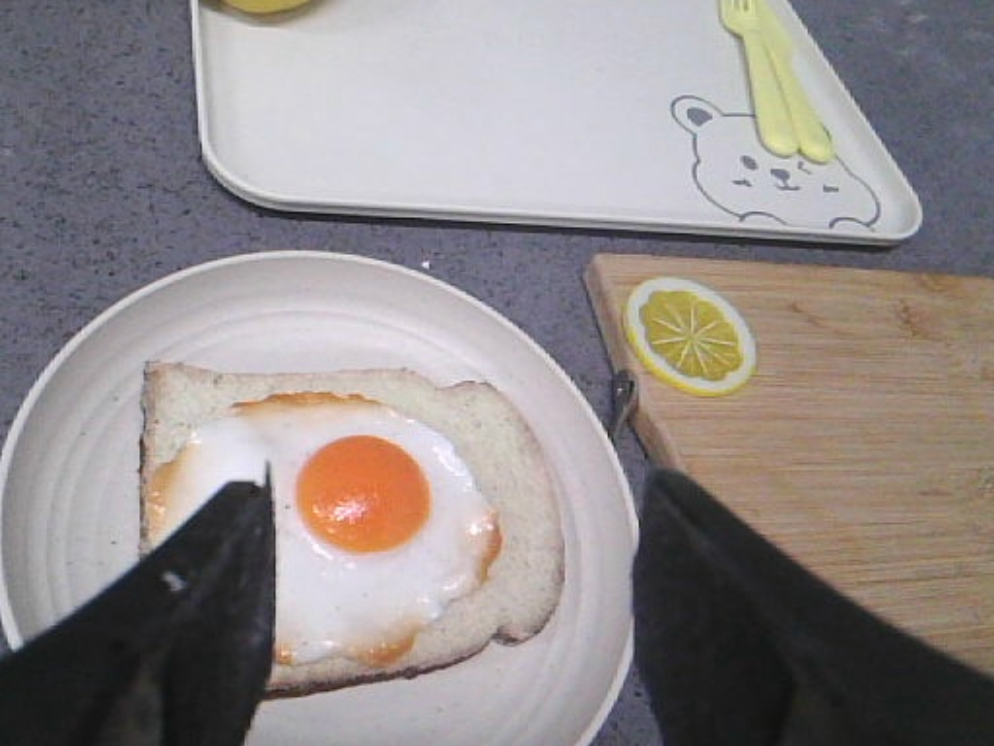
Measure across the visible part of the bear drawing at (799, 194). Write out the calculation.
Actual size ~ 10.0 cm
Edge pixels: (691, 140), (863, 226)
Size in pixels = sqrt((863 - 691)**2 + (226 - 140)**2) = 192 px
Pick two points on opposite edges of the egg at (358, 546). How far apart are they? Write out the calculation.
Actual size ~ 8.9 cm
Edge pixels: (242, 402), (423, 626)
Size in pixels = sqrt((423 - 242)**2 + (626 - 402)**2) = 288 px
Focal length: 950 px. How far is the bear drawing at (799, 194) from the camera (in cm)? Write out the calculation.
Distance = focal length * actual size / size in pixels = 950 * 10.0 / 192 = 49.5 cm
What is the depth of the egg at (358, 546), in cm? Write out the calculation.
Distance = focal length * actual size / size in pixels = 950 * 8.9 / 288 = 29.4 cm
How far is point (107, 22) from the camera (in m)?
0.429
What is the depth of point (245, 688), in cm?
10.2
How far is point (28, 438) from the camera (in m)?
0.277
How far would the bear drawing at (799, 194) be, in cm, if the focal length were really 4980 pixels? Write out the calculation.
Distance = focal length * actual size / size in pixels = 4980 * 10.0 / 192 = 259.4 cm
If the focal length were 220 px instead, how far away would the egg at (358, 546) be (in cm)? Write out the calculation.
Distance = focal length * actual size / size in pixels = 220 * 8.9 / 288 = 6.8 cm
